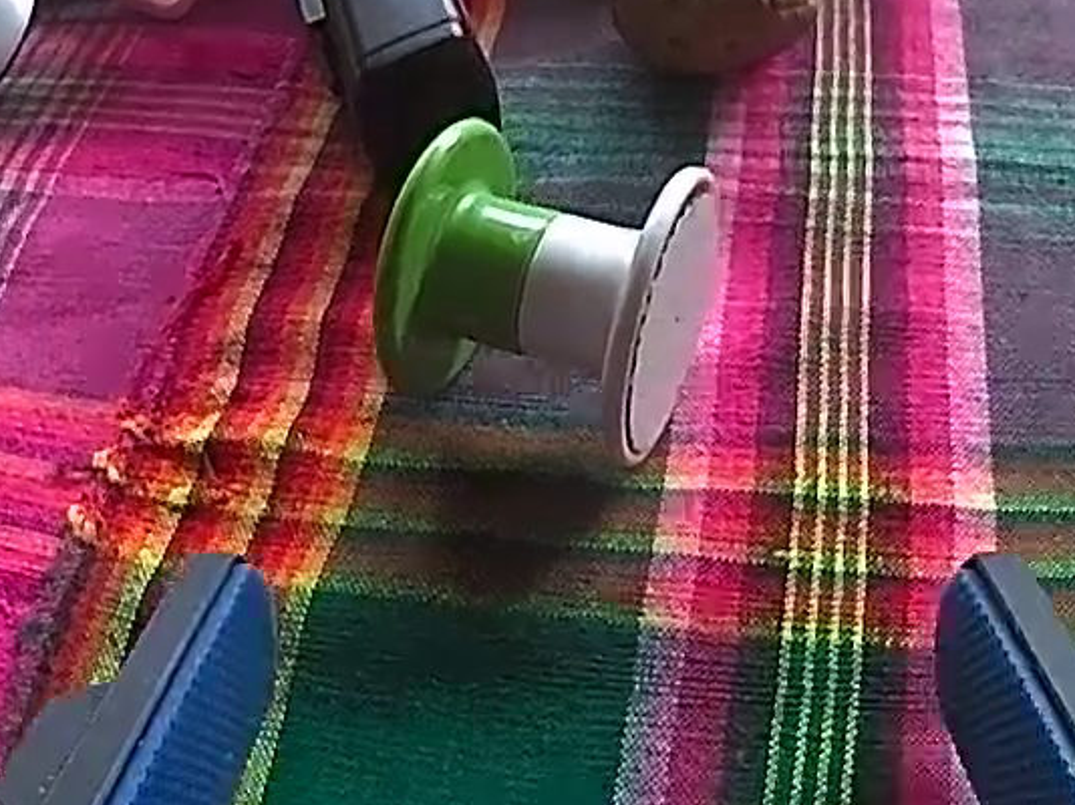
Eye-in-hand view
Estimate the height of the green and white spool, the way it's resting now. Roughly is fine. 1 inch
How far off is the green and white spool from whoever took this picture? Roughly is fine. 5 inches
